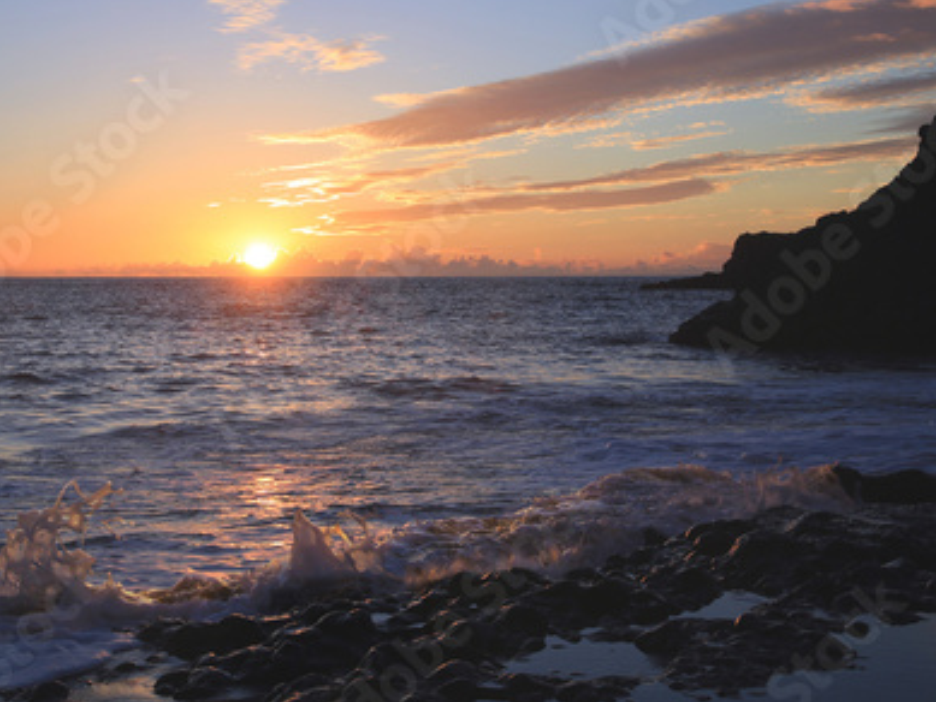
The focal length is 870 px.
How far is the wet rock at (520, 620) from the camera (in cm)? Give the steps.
Endpoints: (492, 621), (548, 623)
True span ≈ 36.8 cm
Span in the image = √((548 - 492)² + (623 - 621)²) = 56 px
Distance = focal length · true span / span in the image = 870 · 36.8 / 56 = 571.7 cm
